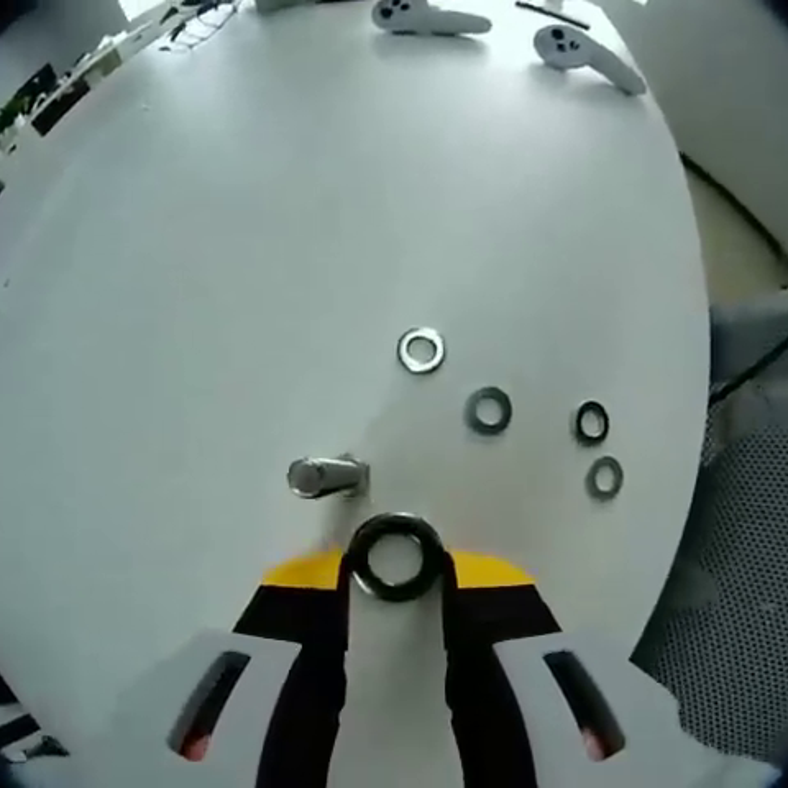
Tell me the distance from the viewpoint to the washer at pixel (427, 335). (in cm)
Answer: 14cm
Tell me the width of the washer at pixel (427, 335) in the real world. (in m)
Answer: 0.02m
